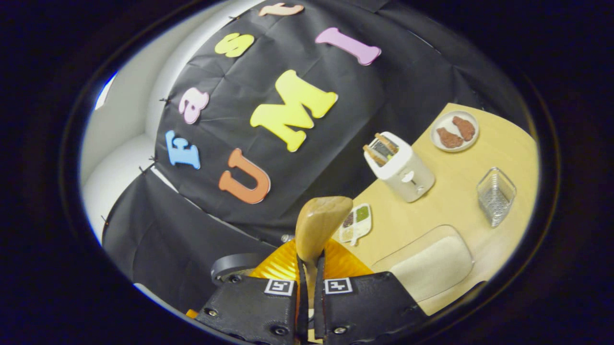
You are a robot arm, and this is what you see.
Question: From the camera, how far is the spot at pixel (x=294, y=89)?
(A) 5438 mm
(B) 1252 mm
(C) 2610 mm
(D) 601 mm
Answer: D

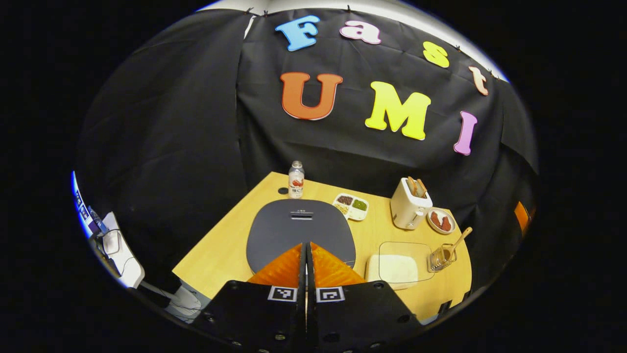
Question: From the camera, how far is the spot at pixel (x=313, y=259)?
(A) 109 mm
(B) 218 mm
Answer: A

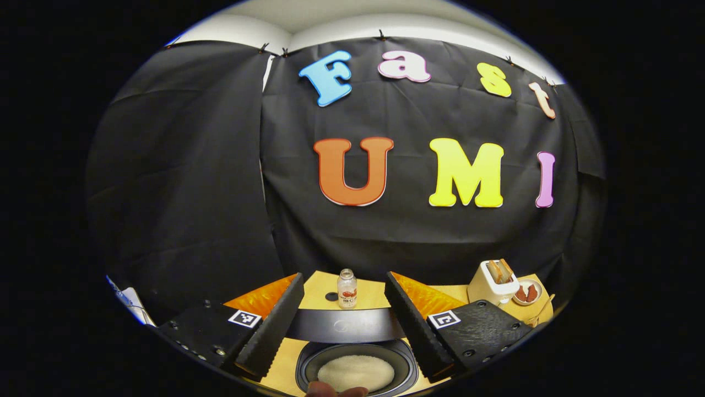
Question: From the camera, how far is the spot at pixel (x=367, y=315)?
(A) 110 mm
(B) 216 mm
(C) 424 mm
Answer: A

